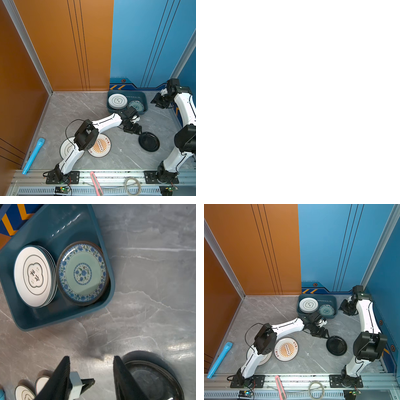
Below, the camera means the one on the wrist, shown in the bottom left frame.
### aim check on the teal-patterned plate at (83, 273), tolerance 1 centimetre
no

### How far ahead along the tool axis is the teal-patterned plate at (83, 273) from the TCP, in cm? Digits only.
22.8

